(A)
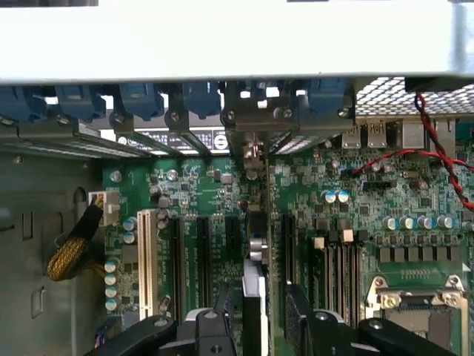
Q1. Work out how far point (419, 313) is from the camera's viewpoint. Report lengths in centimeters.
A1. 21.4

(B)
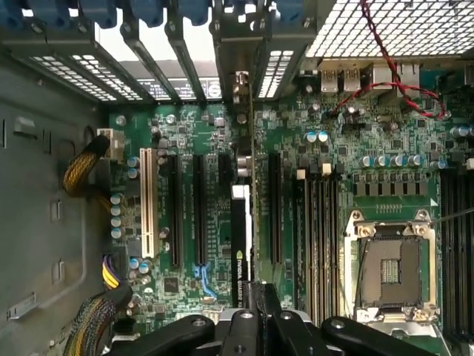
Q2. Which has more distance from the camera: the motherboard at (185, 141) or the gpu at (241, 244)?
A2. motherboard

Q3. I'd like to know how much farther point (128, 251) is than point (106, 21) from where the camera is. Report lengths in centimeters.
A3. 11.2

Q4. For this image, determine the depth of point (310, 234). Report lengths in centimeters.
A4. 24.0

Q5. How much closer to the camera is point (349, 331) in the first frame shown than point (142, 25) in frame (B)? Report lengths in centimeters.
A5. 3.7

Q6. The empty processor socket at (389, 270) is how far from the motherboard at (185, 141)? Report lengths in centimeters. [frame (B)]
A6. 20.0

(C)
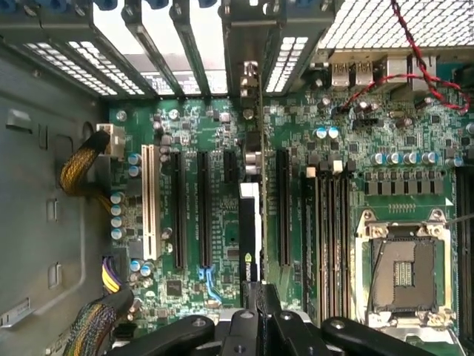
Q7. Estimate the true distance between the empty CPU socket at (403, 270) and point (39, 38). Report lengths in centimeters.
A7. 27.7

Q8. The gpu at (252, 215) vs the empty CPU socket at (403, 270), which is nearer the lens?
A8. gpu

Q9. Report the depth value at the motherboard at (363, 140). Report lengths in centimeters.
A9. 23.1

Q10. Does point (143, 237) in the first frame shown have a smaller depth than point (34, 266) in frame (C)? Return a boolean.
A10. false

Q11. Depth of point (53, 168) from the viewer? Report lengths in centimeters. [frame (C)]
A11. 17.2

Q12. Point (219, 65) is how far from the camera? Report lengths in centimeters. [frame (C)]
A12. 17.1

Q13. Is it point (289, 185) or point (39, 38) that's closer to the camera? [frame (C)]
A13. point (39, 38)

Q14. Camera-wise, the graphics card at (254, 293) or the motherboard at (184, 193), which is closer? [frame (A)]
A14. graphics card

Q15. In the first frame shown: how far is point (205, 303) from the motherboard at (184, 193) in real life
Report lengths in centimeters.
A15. 8.2

